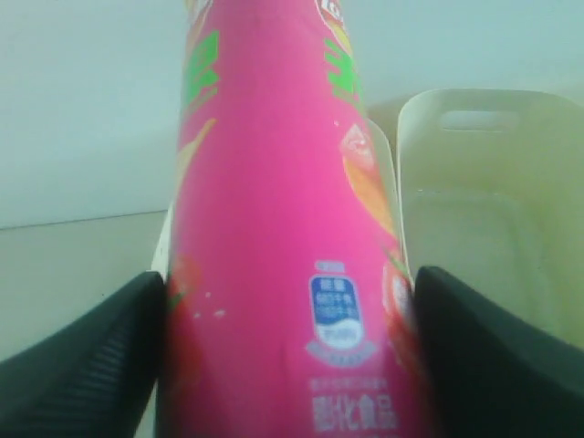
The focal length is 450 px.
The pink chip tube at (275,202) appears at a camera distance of 10 centimeters.
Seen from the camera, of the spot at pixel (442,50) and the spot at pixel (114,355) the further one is the spot at pixel (442,50).
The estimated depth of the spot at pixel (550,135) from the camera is 42 centimeters.
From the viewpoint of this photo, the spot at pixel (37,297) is 46 centimeters away.
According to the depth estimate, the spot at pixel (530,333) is 8 centimeters from the camera.
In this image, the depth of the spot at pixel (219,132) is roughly 11 centimeters.
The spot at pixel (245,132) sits 11 centimeters from the camera.
